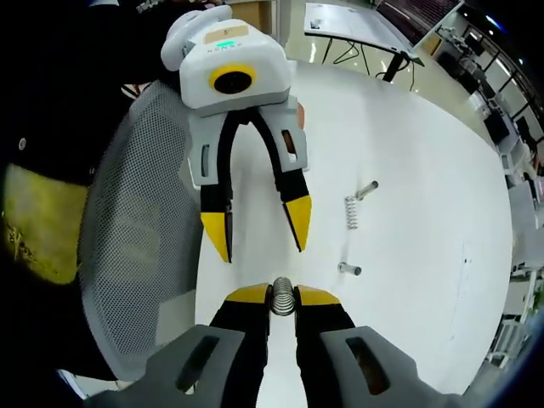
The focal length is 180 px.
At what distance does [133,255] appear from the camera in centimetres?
18.0

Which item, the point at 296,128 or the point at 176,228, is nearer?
the point at 296,128

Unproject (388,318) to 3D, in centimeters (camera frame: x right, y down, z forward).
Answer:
(19.4, 19.7, 23.1)

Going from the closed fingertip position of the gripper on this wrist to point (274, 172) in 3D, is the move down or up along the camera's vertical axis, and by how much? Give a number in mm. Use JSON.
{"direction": "up", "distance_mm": 90}

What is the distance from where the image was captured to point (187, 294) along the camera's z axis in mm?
267

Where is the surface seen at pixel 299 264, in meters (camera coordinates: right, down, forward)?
(0.030, 0.085, 0.258)

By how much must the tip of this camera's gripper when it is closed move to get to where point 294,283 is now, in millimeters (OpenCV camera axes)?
(18, 51, 126)

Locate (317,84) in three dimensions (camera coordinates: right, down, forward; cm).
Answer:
(8.9, -28.9, 34.4)

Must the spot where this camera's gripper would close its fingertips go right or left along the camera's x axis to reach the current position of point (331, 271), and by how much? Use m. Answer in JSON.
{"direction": "right", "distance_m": 0.076}

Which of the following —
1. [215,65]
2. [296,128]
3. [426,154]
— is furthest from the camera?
[426,154]

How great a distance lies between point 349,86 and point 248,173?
1.103ft

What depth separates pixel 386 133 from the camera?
0.31 m

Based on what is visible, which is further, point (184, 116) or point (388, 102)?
point (388, 102)

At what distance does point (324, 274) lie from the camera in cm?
25.4

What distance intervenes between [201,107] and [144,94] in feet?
0.49

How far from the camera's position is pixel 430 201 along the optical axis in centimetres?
27.9

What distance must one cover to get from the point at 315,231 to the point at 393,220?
14.5cm

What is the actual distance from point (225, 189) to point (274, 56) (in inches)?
4.11

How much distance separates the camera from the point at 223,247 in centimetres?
14.4

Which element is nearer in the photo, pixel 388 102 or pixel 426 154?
pixel 426 154

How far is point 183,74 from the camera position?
69mm

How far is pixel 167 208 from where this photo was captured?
0.23m

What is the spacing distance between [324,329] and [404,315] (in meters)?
0.31

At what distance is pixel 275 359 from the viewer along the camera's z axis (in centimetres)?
21.9

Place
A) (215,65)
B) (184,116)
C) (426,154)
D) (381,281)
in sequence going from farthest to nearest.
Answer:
(426,154)
(381,281)
(184,116)
(215,65)

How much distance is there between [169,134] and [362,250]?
0.35 metres

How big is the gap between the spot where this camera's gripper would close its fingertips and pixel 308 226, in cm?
5.4
